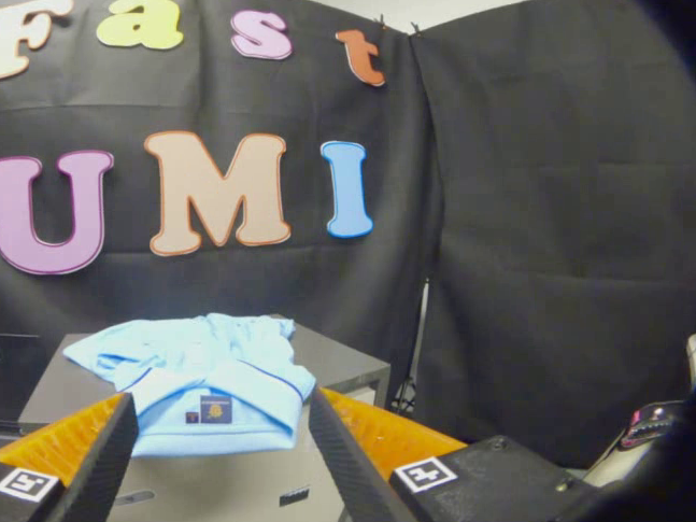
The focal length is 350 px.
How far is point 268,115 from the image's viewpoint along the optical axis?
77.2 cm

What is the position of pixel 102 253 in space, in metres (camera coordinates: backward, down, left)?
(-0.587, -0.015, 0.490)

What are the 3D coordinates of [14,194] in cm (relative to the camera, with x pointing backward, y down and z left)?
(-46.2, -16.0, 65.7)

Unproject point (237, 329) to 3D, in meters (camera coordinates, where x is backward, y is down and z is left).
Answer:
(-0.393, 0.094, 0.127)

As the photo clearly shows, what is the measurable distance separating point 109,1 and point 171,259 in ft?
2.702

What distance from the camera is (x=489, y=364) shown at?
41.06 inches

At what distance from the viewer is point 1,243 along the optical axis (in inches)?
18.05

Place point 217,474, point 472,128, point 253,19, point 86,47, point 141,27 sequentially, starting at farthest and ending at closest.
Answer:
point 472,128 → point 253,19 → point 141,27 → point 86,47 → point 217,474

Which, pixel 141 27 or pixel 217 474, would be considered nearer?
pixel 217 474

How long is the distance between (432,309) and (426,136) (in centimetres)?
64.3

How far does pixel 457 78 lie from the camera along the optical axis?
3.366 feet

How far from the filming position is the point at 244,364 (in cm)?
29.5

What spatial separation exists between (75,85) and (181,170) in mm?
351

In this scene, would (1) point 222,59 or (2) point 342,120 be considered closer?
(1) point 222,59

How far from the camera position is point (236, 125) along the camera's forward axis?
0.723 meters

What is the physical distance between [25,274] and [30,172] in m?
0.256

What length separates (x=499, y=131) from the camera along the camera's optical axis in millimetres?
978

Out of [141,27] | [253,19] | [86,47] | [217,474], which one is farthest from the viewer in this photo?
[253,19]

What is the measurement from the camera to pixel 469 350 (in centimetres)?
109.4

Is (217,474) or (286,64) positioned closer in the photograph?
(217,474)

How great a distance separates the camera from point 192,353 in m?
0.326

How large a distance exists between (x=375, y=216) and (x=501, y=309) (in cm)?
51.5

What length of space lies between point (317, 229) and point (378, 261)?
212 millimetres
